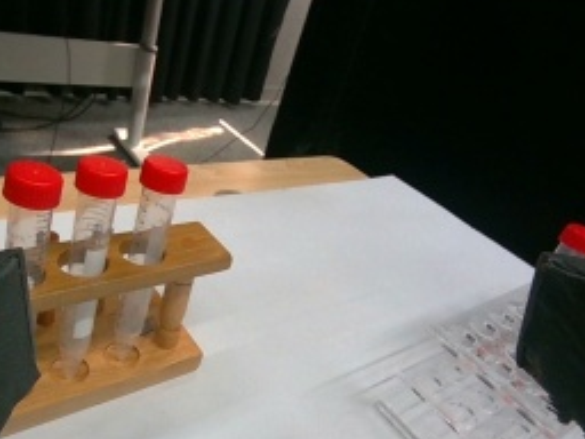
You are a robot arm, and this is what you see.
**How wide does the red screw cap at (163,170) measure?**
2.0 centimeters

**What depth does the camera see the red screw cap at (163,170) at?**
21.5 centimeters

